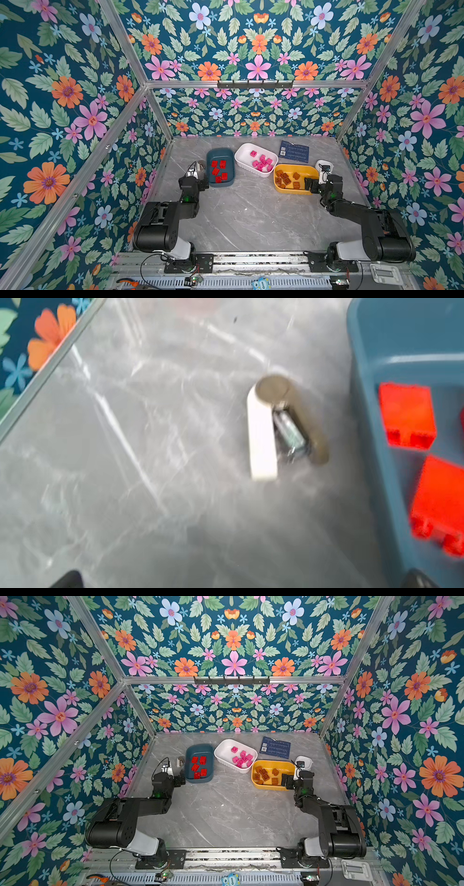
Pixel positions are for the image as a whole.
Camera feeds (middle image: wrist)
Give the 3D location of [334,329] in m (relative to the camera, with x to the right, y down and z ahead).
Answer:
(0.095, -0.099, 0.278)

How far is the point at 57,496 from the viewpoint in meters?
0.22

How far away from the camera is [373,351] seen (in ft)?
0.77

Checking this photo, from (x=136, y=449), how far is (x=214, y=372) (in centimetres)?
8.7

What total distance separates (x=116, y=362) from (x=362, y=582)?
0.25 m

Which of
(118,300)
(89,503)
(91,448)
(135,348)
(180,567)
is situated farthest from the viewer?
(118,300)

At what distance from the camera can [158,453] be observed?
230 mm

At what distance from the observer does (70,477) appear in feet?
0.75

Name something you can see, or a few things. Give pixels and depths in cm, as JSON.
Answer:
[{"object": "red legos", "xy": [449, 499], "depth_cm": 16.6}]

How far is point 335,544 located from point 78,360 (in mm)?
266

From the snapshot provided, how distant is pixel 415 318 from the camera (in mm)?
220

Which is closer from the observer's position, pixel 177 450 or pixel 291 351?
pixel 177 450

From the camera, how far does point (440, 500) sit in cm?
16.6

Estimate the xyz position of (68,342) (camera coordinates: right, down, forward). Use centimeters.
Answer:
(-16.3, -9.6, 32.1)

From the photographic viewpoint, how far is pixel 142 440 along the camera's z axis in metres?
0.24

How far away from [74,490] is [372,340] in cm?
23.5

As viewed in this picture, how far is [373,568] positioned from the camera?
6.67 inches

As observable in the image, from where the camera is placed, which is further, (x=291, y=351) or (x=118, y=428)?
(x=291, y=351)
